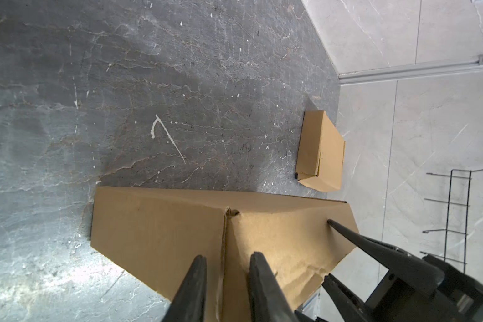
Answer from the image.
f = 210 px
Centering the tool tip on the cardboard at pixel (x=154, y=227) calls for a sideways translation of 5 cm left.
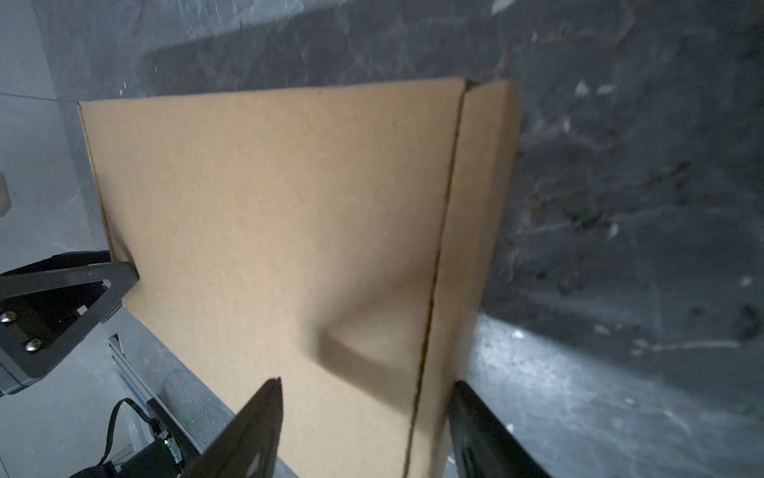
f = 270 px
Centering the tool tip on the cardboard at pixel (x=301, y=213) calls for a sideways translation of 2 cm left.
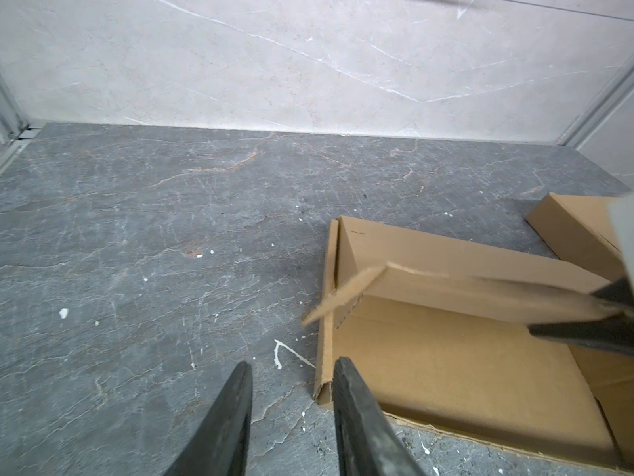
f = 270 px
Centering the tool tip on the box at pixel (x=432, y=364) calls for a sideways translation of 14 cm right.
